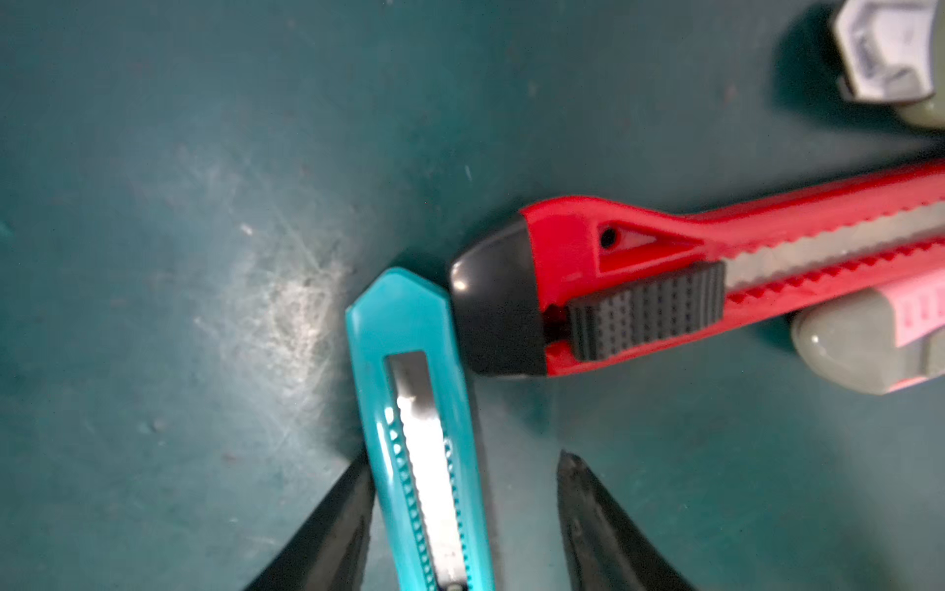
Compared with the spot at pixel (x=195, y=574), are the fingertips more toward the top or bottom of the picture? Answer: top
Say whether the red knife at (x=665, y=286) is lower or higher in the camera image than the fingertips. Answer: higher
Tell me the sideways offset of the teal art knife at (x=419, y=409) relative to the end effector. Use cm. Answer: 1.2 centimeters left
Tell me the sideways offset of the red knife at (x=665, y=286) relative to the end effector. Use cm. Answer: 3.9 centimeters right
